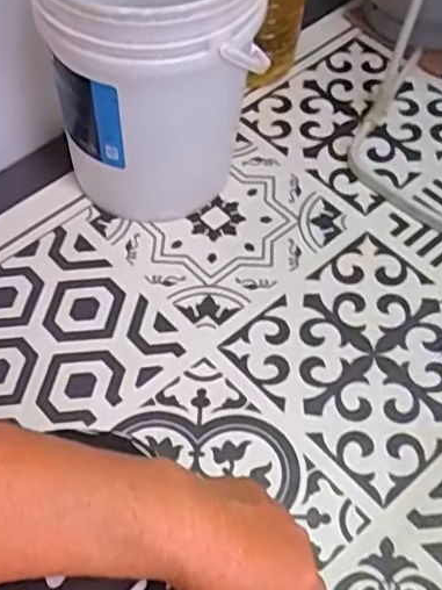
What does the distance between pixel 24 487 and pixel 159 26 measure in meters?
0.60

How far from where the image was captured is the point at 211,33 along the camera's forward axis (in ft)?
2.56

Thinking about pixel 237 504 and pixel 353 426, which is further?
pixel 353 426

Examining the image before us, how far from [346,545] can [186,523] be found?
0.56m

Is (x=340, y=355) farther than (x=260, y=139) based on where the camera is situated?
No

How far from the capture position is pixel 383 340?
38.14 inches

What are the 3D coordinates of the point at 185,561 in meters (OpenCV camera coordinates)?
(-0.017, 0.128, 0.307)

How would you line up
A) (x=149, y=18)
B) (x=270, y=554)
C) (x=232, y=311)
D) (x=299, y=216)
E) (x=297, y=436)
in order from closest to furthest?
(x=270, y=554), (x=149, y=18), (x=297, y=436), (x=232, y=311), (x=299, y=216)

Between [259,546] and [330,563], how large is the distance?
1.669 ft

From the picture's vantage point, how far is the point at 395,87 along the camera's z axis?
1.21 metres

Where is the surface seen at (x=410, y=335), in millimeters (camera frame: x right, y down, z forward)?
(267, 60, 976)

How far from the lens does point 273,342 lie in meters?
0.96

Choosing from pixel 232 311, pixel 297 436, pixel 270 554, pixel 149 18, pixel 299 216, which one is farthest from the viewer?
pixel 299 216

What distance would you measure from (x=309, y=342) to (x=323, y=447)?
15.7 cm

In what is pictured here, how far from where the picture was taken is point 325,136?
1175 mm

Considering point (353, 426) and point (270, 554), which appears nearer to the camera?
point (270, 554)

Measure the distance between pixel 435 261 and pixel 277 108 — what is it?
1.278 ft

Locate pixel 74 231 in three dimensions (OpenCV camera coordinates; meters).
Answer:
(-0.235, -0.100, 1.044)

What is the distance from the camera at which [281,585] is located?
338mm

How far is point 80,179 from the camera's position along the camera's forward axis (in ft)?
3.59

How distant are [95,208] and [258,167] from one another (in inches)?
10.95

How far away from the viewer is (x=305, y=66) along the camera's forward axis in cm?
125.5

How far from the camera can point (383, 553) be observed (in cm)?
80.5
